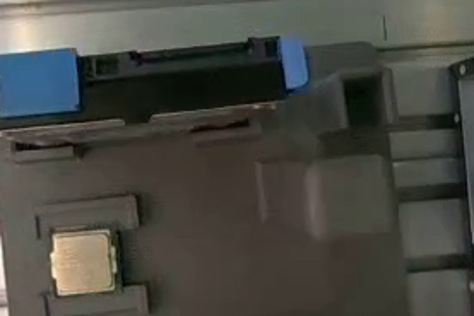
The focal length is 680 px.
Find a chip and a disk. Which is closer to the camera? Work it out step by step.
Chip: at (86, 260), depth ~ 35.4 cm
Disk: at (137, 79), depth ~ 22.4 cm
Depths: 22.4 < 35.4
Closer to the camera: disk
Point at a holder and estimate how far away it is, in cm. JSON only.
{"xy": [324, 228], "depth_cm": 23.4}
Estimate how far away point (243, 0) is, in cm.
38.5
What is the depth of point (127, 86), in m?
0.22
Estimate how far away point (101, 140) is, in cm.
36.7
